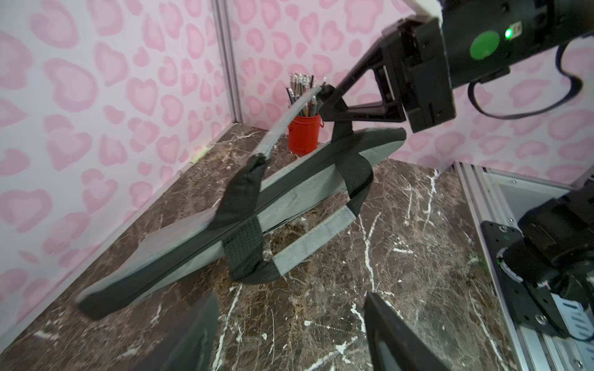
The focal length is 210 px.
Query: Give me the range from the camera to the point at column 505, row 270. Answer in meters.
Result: Estimated at 0.383 meters.
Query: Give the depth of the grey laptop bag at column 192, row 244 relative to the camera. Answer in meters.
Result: Roughly 0.179 meters.
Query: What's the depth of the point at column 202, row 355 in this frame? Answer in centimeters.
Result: Its depth is about 8.0 centimeters.
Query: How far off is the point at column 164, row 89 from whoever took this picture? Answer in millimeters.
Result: About 490 millimeters.
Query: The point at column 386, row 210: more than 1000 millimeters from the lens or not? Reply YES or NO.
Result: NO
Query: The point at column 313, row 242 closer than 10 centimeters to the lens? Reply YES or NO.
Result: NO
